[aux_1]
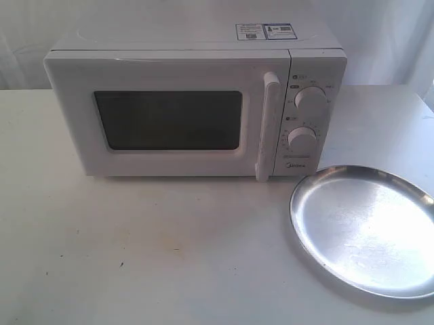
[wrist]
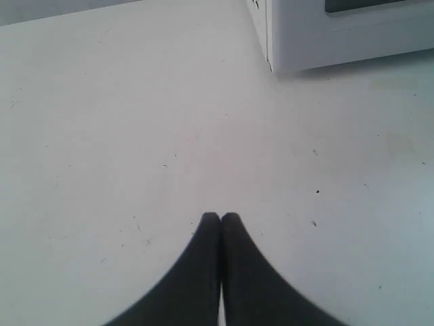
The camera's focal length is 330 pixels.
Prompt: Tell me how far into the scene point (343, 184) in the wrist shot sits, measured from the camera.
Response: 302 mm from the camera.

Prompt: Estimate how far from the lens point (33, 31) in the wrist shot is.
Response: Roughly 637 mm from the viewpoint.

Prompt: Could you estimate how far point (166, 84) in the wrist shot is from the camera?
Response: 464 mm from the camera.

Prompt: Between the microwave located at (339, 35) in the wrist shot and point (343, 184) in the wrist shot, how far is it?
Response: Roughly 194 mm in a straight line.

